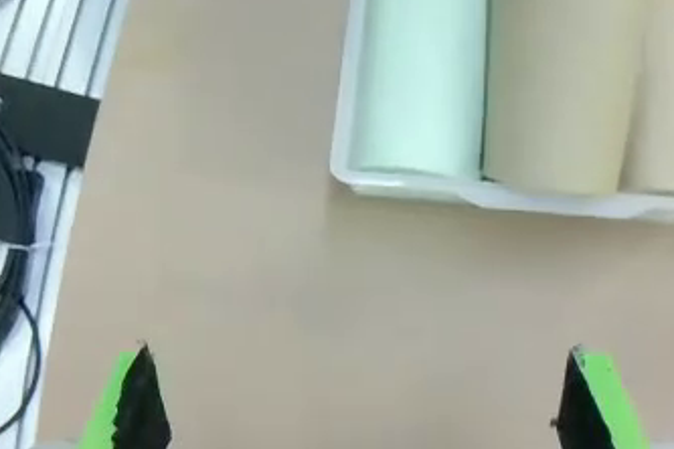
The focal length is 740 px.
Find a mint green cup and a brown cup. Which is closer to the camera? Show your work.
Mint green cup: pixel (417, 19), depth ≈ 35.3 cm
Brown cup: pixel (571, 9), depth ≈ 30.6 cm
Comparison: 30.6 < 35.3
Answer: brown cup
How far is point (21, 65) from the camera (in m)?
0.586
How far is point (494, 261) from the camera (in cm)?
39.5
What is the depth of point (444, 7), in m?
0.353
